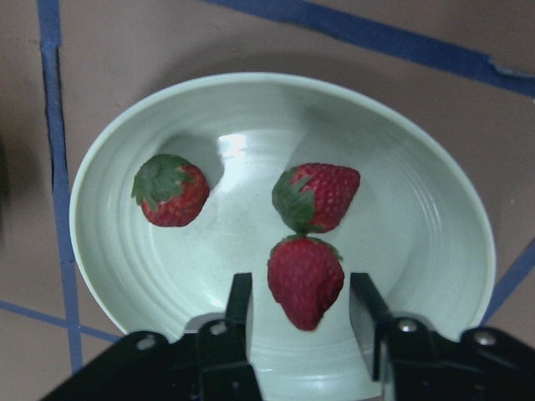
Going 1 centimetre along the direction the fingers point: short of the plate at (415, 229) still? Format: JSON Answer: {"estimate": true}
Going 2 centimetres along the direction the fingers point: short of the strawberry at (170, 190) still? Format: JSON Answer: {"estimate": false}
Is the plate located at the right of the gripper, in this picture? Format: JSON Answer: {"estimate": true}
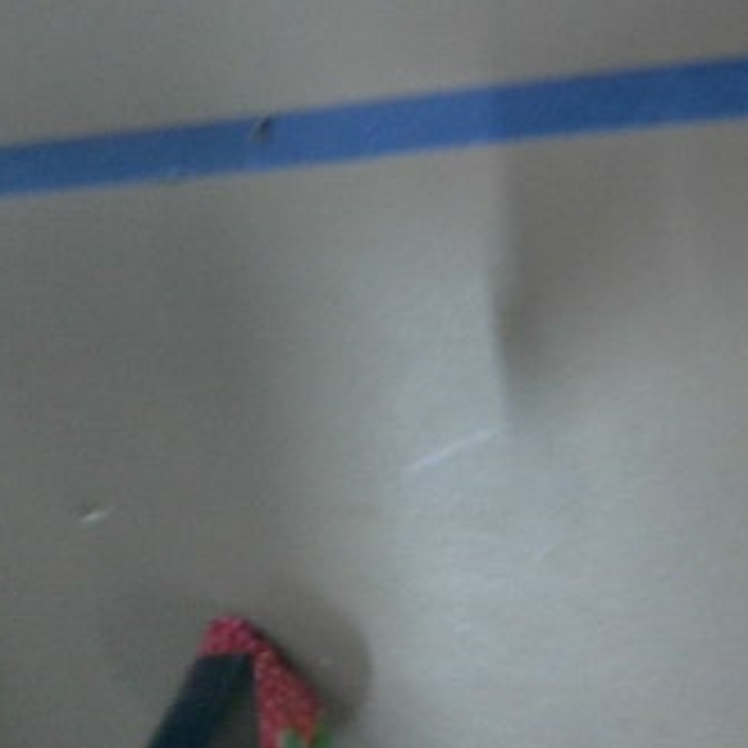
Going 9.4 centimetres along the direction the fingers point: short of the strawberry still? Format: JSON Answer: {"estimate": false}
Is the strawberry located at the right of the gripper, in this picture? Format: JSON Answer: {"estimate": false}
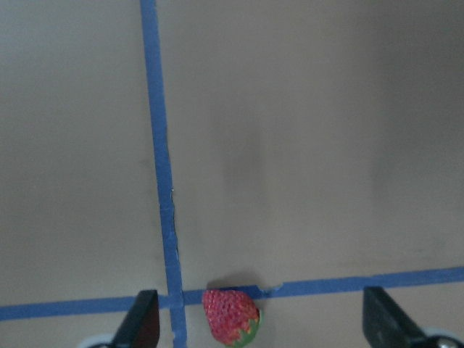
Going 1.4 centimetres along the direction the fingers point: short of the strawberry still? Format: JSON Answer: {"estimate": true}
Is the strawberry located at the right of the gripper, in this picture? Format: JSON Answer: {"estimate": false}
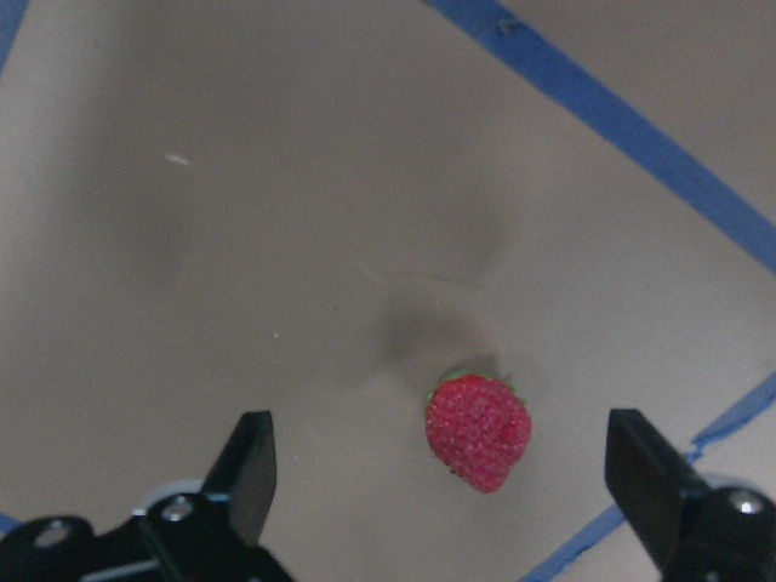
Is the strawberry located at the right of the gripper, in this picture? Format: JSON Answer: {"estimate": true}
